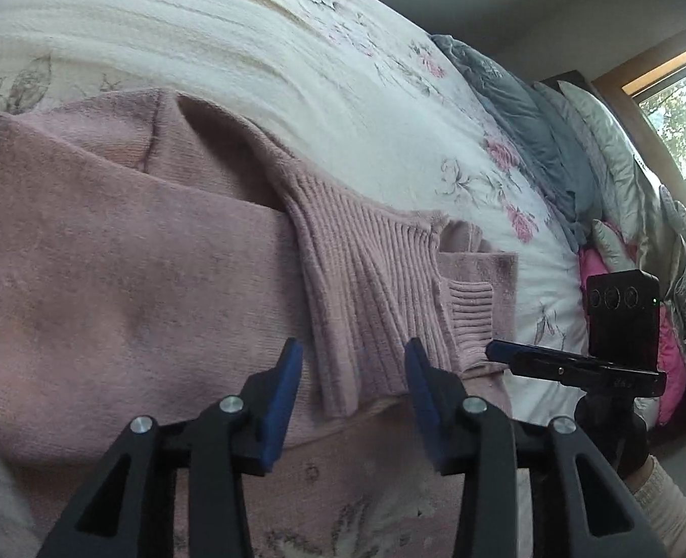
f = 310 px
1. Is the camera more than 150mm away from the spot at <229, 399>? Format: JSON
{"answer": false}
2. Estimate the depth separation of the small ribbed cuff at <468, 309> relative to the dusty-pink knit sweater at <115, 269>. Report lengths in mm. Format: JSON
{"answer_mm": 195}
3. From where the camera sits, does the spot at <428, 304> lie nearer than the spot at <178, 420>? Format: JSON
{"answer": false}
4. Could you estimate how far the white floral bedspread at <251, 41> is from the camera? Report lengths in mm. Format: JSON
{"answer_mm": 219}
